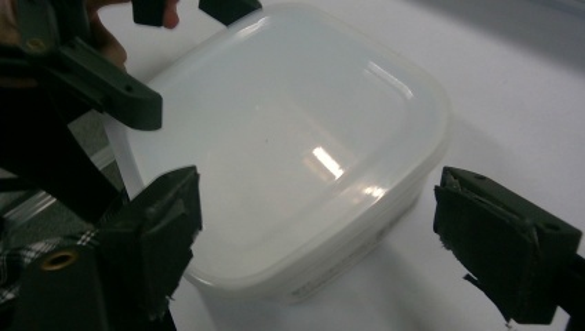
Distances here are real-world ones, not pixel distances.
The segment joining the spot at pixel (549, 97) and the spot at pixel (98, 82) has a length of 224 mm.
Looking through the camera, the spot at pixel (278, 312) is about 145 mm away.
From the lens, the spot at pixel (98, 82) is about 117 mm away.
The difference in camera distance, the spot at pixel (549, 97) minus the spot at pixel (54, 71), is 47 mm.
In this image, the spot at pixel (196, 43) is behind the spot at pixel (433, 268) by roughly 141 mm.
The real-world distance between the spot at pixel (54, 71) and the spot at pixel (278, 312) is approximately 142 mm.
